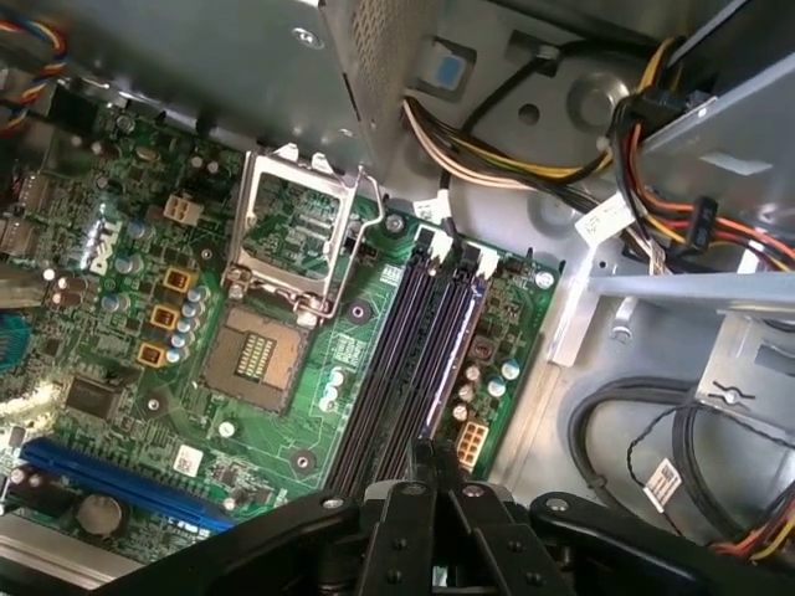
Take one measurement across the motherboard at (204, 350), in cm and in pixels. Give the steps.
Physical size ≈ 22.7 cm
Edges: (18, 289), (496, 446)
Size in pixels = √((496 − 18)² + (446 − 289)²) = 503 px
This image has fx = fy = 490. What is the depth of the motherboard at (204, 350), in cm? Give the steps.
Depth = focal length × physical size ÷ size in pixels = 490 × 22.7 ÷ 503 = 22.1 cm
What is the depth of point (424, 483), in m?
0.124
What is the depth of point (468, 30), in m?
0.227
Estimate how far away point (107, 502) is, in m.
0.225
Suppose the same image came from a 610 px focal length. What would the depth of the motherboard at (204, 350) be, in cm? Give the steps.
Depth = focal length × physical size ÷ size in pixels = 610 × 22.7 ÷ 503 = 27.5 cm
